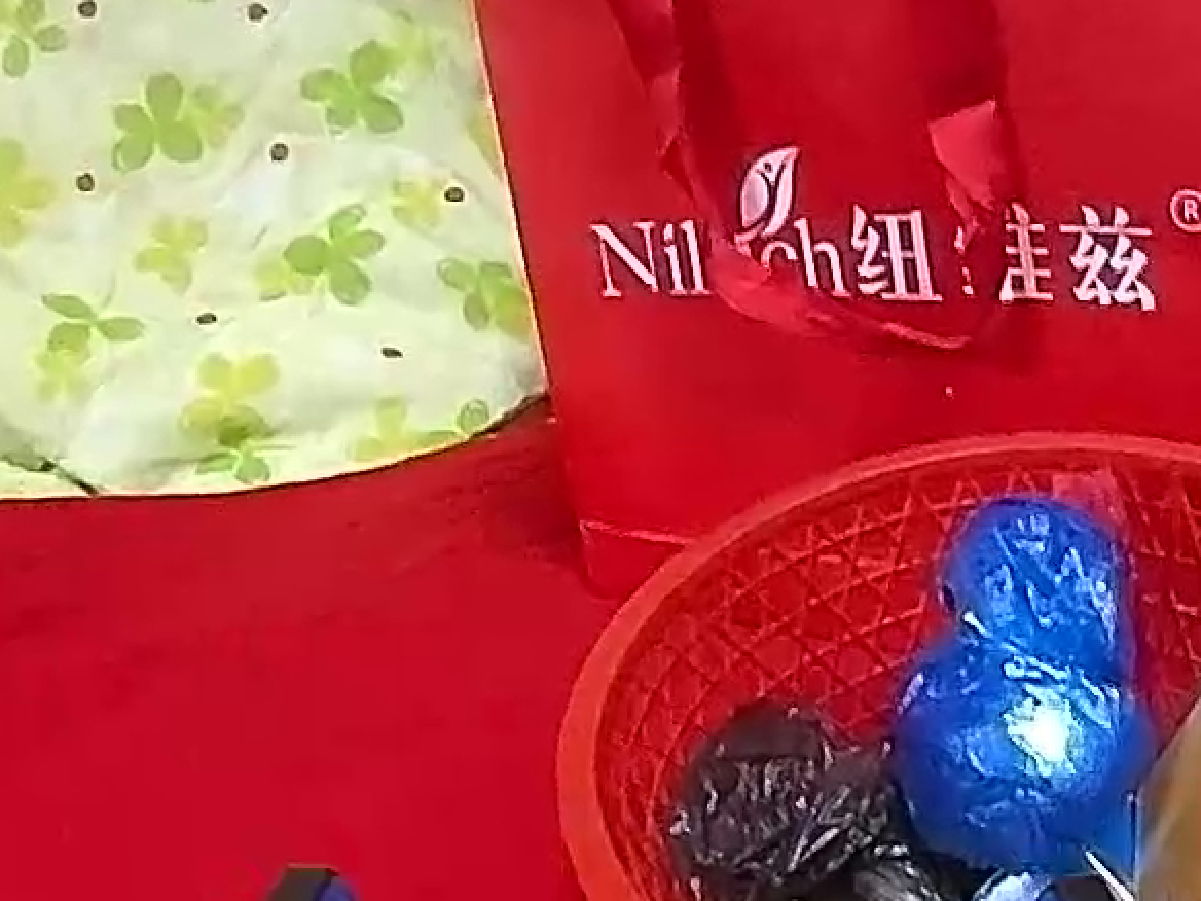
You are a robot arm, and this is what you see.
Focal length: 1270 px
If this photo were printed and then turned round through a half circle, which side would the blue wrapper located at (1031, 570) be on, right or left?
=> left
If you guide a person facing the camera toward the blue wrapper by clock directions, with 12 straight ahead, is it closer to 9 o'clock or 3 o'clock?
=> 9 o'clock
